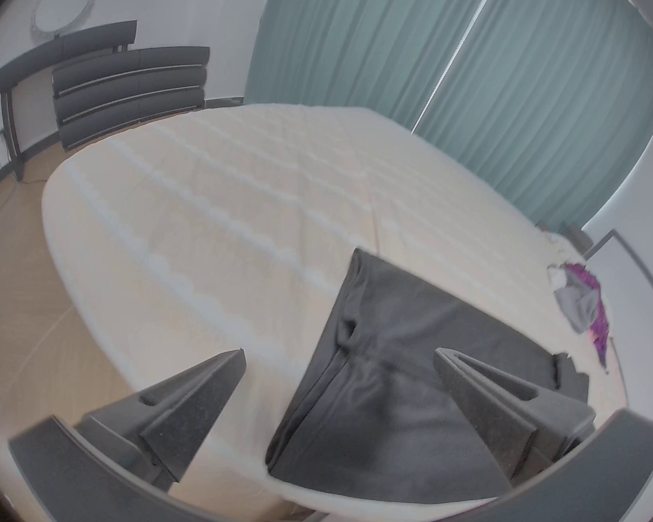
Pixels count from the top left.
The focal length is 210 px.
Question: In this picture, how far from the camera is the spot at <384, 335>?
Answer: around 174mm

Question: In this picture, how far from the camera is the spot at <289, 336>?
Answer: around 150mm

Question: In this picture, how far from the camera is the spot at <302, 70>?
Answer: around 1332mm

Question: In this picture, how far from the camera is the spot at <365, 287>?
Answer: around 196mm

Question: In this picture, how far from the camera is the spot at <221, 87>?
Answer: around 1420mm

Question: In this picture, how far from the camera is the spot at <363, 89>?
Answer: around 1257mm

